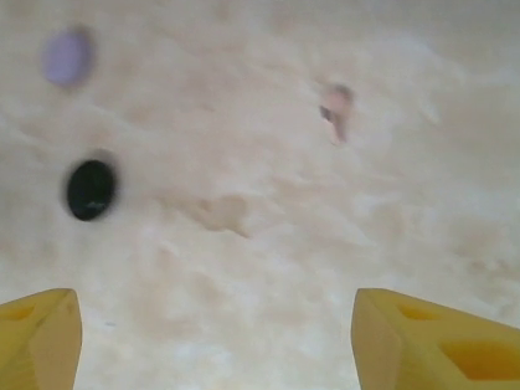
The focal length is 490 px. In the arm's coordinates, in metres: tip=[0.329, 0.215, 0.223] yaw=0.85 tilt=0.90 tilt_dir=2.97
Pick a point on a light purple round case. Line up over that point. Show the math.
Light purple round case: pixel (68, 56)
Spot straight below the gripper: (425, 282)
Error right in the picture ≈ -0.264 m
Error up in the picture ≈ 0.186 m
Picture right, in the arm's axes = (cos(yaw), sin(yaw)) = (cos(0.85), sin(0.85)) = (0.660, 0.751)
Picture up, in the arm's axes = (-sin(yaw), cos(yaw)) = (-0.751, 0.660)
Move = error right × picture right + error up × picture up = -0.264 × (0.660, 0.751) + 0.186 × (-0.751, 0.660) = (-0.314, -0.076) m
New position = tip + move = (0.329, 0.215) + (-0.314, -0.076) = (0.015, 0.139) m
Length of the move = √((-0.314)² + (-0.076)²) = 0.323 m
Lined up to begin with (within 0.02 m)? 0.323 ≥ 0.02, so no
